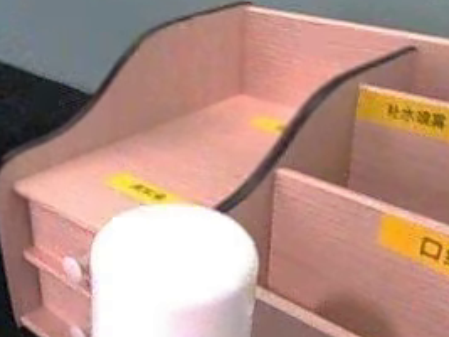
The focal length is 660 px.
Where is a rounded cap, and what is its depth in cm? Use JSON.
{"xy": [175, 268], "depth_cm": 11.8}
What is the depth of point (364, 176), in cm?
31.0
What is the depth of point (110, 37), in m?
0.634
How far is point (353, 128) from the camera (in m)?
0.304
